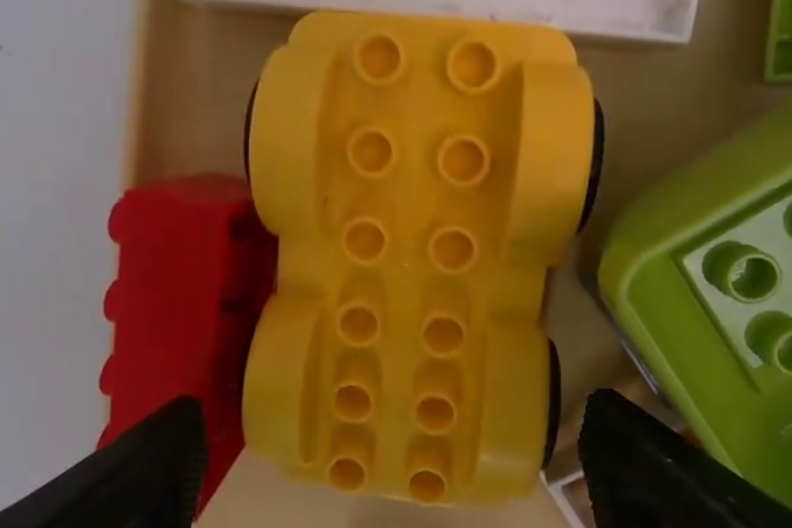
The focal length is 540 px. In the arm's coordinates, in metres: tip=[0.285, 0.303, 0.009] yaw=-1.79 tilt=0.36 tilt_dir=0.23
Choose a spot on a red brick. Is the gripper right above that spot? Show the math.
Red brick: at (168, 293)
Where the gripper would land: (399, 409)
Offset right in the picture ≈ -0.041 m
Offset up in the picture ≈ 0.023 m
Picture right, in the arm's axes = (cos(yaw), sin(yaw)) = (cos(-1.79), sin(-1.79)) = (-0.217, -0.976)
Picture up, in the arm's axes = (-sin(yaw), cos(yaw)) = (0.976, -0.217)
Move = offset right × picture right + offset up × picture up = -0.041 × (-0.217, -0.976) + 0.023 × (0.976, -0.217) = (0.031, 0.035) m
New position = tip + move = (0.285, 0.303) + (0.031, 0.035) = (0.316, 0.338) m
Length of the move = √(0.031² + 0.035²) = 0.047 m
Lined up (within 0.02 m)? 0.047 ≥ 0.02, so no
